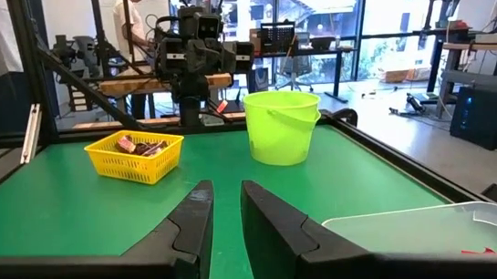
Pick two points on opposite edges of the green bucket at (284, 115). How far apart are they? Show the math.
Actual size ≈ 12.2 cm
Edge pixels: (247, 128), (314, 128)
Size in the image = 314 - 247 = 67 px
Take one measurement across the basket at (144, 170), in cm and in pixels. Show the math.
Actual size ≈ 16.9 cm
Edge pixels: (86, 151), (178, 161)
Size in the image = √((178 - 86)² + (161 - 151)²) = 93 px
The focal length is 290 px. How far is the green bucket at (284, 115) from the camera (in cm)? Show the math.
Depth = focal length · actual size / size in the image = 290 · 12.2 / 67 = 52.8 cm
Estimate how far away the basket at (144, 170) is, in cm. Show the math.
Depth = focal length · actual size / size in the image = 290 · 16.9 / 93 = 52.7 cm
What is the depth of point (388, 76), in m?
3.325
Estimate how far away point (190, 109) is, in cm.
74.6
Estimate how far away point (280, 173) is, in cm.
49.7
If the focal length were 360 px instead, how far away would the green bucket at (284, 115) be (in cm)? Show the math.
Depth = focal length · actual size / size in the image = 360 · 12.2 / 67 = 65.6 cm
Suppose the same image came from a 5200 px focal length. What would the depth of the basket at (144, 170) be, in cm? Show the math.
Depth = focal length · actual size / size in the image = 5200 · 16.9 / 93 = 944.9 cm
